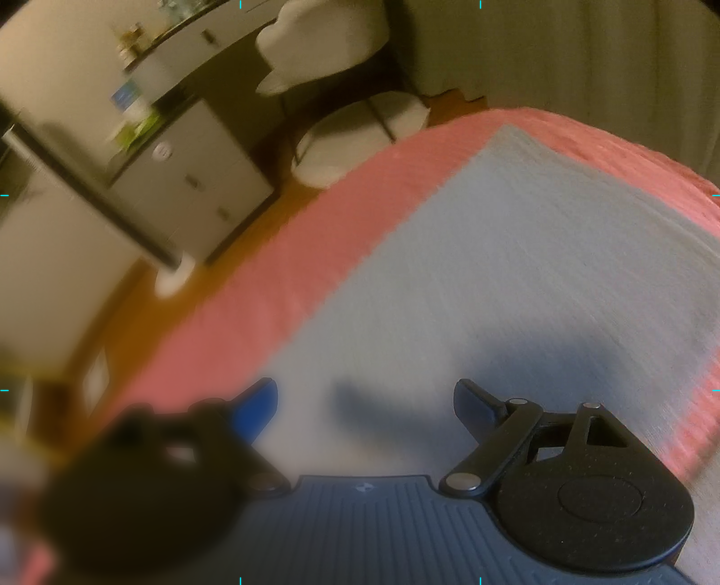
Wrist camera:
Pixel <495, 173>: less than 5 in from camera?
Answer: Nope
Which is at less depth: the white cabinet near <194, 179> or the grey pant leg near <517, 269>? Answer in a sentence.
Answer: For the white cabinet near <194, 179> versus the grey pant leg near <517, 269>, closer to the camera is the grey pant leg.
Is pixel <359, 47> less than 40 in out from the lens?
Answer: Yep
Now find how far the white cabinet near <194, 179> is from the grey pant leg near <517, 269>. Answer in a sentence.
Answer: Measured in 3D, the distance from the grey pant leg near <517, 269> to the white cabinet near <194, 179> is 39.4 in.
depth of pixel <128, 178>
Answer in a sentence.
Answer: The camera sees pixel <128, 178> at a depth of 29.7 in.
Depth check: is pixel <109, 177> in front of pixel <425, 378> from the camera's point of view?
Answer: Nope
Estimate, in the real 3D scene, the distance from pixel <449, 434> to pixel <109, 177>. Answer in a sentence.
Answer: Taking depth into account, pixel <449, 434> and pixel <109, 177> are 48.6 in apart.
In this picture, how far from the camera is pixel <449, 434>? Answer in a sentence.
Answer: The range from the camera to pixel <449, 434> is 7.9 in.
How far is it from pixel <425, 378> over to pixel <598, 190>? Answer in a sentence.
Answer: As the crow flies, pixel <425, 378> to pixel <598, 190> is 9.4 in.
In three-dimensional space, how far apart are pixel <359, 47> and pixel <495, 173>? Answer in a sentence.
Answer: The estimated distance from pixel <495, 173> to pixel <359, 47> is 27.1 in.
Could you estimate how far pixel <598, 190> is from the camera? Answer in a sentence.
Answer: From the lens, pixel <598, 190> is about 9.6 in away.
